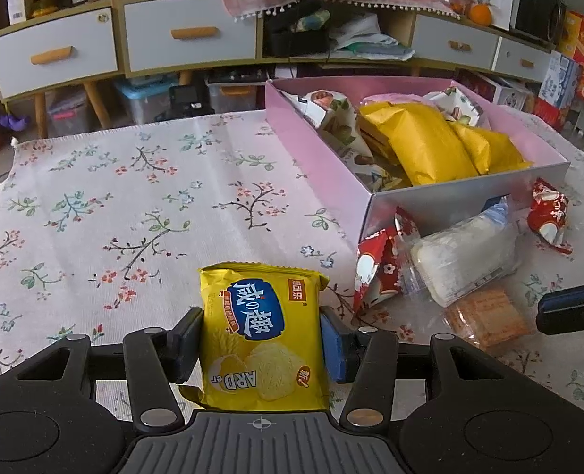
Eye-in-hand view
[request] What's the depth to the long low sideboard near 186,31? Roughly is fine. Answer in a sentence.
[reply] It's 795 mm away.
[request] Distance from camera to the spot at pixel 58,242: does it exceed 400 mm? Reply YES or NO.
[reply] NO.
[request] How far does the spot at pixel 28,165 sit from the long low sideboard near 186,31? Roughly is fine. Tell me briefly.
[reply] Close to 713 mm.
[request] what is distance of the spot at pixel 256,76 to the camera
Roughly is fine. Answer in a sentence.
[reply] The camera is 988 mm from the spot at pixel 256,76.
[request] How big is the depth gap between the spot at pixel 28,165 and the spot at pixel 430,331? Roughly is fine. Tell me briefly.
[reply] Around 84 mm, I think.
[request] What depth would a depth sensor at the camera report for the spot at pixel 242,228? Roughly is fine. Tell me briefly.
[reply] 234 mm or so.
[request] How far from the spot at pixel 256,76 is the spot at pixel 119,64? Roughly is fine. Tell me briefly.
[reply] roughly 409 mm
